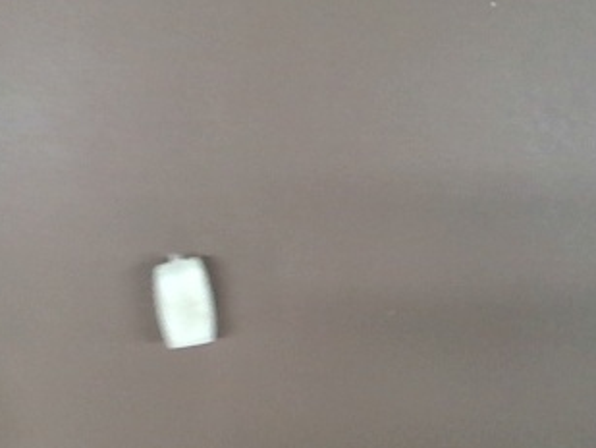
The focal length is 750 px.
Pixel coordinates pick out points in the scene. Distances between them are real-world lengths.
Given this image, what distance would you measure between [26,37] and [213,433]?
0.333 metres

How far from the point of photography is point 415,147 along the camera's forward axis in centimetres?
57.5

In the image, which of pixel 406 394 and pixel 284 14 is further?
pixel 406 394

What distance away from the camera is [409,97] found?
0.571 meters

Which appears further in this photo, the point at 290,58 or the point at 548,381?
the point at 548,381

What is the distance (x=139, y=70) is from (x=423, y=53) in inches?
8.31

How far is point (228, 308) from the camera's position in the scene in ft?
1.870

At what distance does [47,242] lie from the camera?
21.66 inches

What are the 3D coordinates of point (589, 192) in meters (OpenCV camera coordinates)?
(0.217, -0.024, 0.592)

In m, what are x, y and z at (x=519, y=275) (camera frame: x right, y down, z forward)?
(0.167, 0.039, 0.592)

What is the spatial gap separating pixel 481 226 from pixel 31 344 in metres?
0.354

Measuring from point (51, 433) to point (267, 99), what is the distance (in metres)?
0.306

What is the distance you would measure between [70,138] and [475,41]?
1.017 ft

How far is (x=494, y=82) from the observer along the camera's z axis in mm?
577

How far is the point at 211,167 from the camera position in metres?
0.559

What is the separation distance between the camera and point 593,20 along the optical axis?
0.581 m

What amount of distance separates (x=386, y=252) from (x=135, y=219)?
19.2cm

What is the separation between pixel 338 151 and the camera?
569 millimetres

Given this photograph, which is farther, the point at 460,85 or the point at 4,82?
the point at 460,85

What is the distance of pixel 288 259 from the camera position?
1.876ft

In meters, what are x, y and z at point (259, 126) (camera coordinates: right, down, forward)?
(-0.030, -0.073, 0.560)
